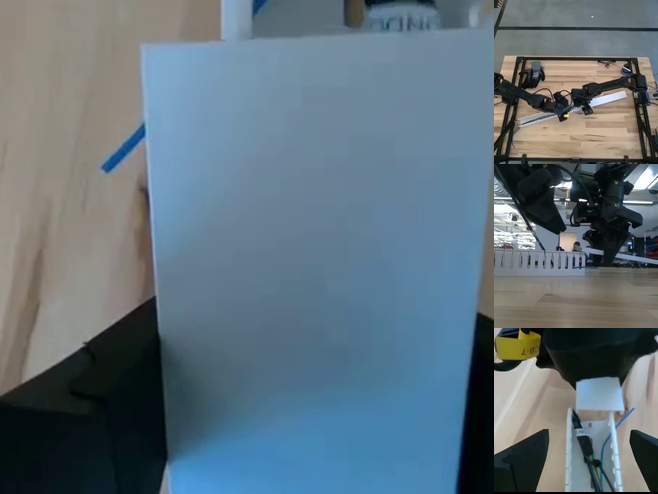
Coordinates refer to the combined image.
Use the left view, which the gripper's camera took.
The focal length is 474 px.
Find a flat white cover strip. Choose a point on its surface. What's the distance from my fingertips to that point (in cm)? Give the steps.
Where the fingertips would meet: at (295, 311), depth ≈ 10.9 cm
Flat white cover strip: at (322, 247), depth ≈ 7.1 cm
Forward = object depth − fingertip depth = 7.1 − 10.9 = -3.8 cm
Right of the fingertips ≈ 0.0 cm
Down from the fingertips ≈ -1.6 cm
Total distance = √(forward² + right² + down²) = √((-3.8)² + 0.0² + (-1.6)²) = 4.1 cm
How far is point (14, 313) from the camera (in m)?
0.129
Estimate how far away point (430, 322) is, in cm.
7.1
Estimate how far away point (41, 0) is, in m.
0.125
